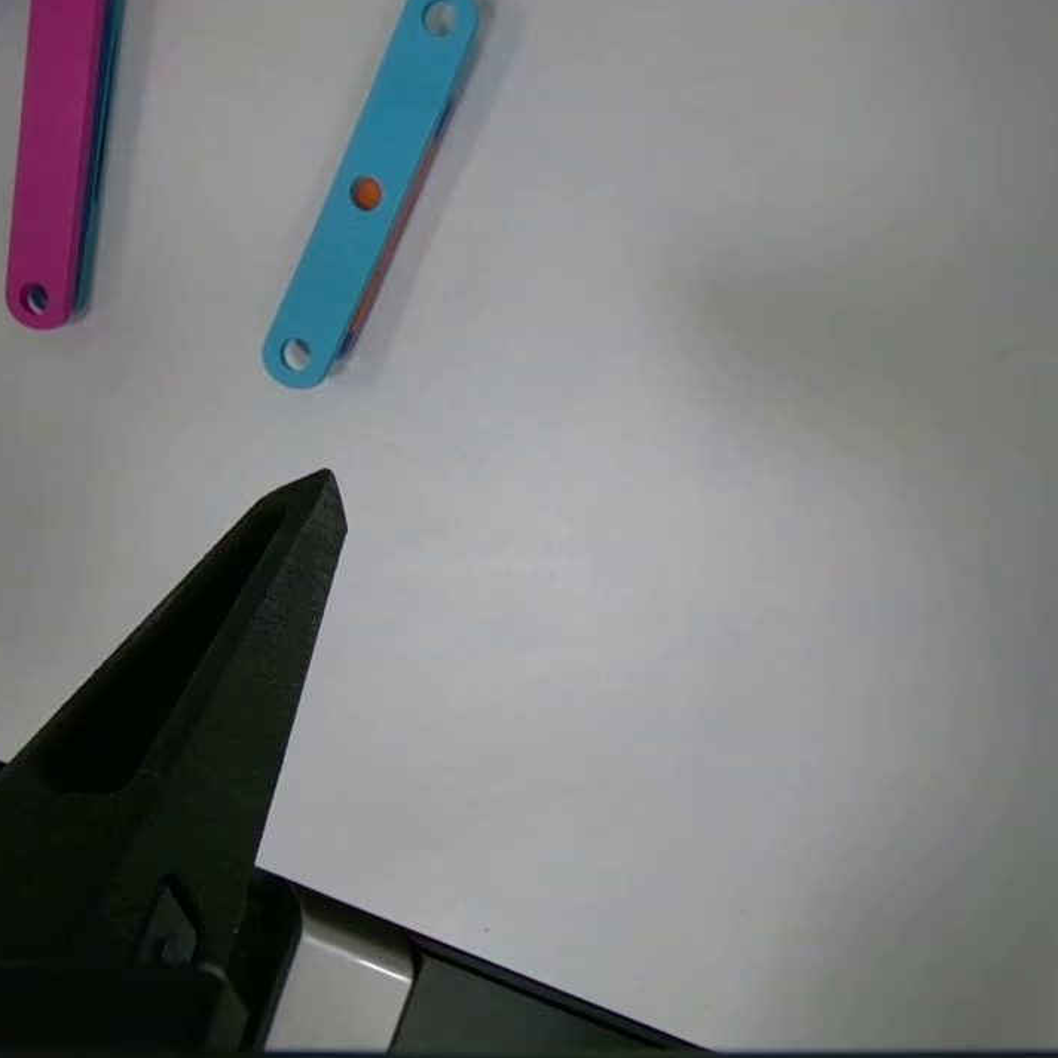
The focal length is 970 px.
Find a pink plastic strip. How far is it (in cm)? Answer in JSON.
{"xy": [42, 118], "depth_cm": 27.7}
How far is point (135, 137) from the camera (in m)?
0.287
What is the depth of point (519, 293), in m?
0.283
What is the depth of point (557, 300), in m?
0.282
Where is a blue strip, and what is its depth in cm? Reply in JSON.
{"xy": [425, 63], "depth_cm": 26.1}
